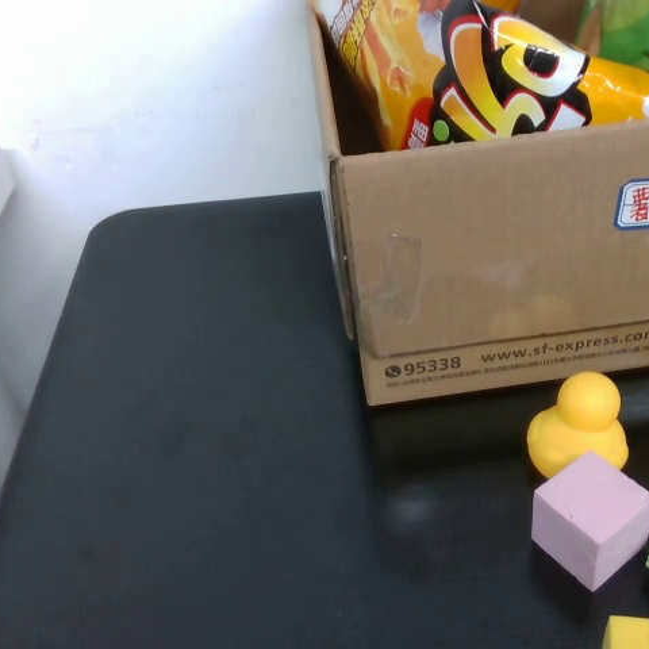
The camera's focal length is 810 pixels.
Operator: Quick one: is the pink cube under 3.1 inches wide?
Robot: Yes.
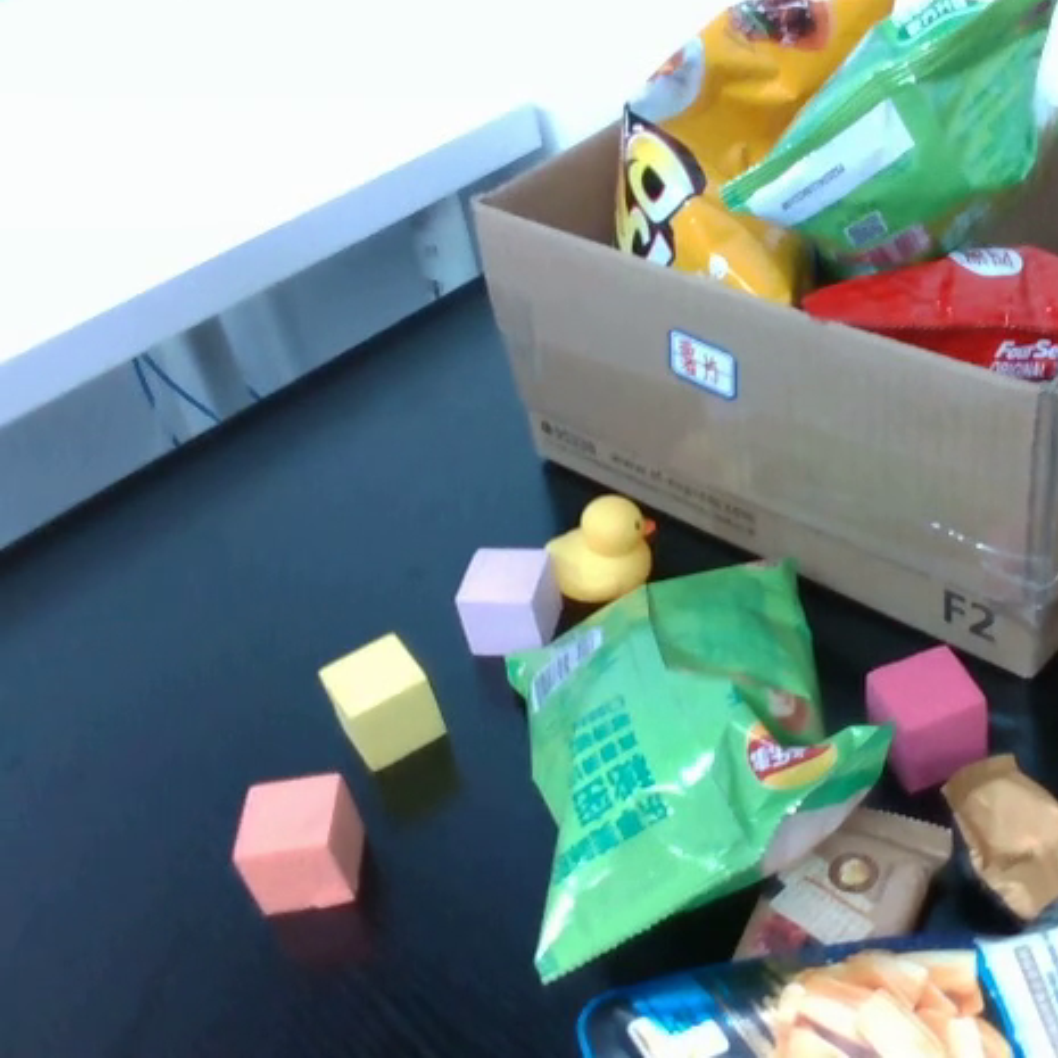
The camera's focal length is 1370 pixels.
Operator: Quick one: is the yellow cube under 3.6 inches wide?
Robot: Yes.
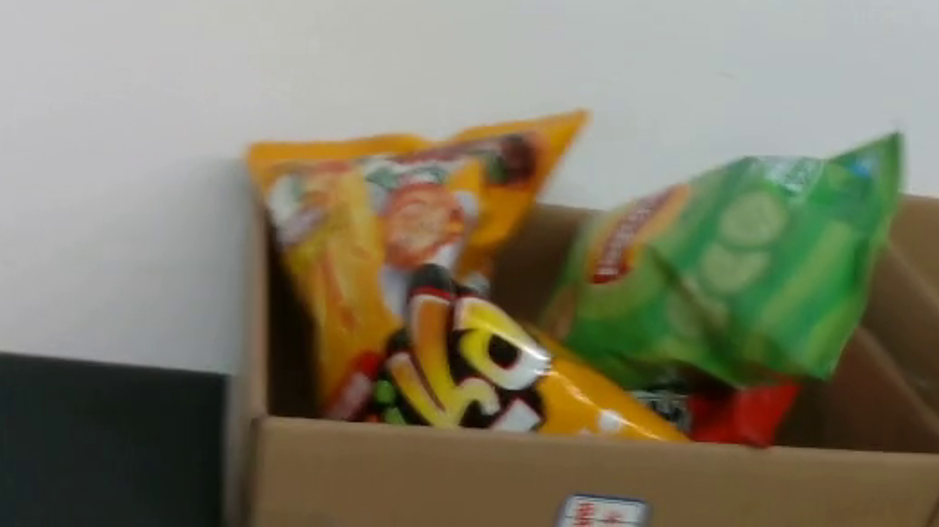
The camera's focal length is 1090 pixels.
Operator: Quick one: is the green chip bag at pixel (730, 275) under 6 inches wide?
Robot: Yes.
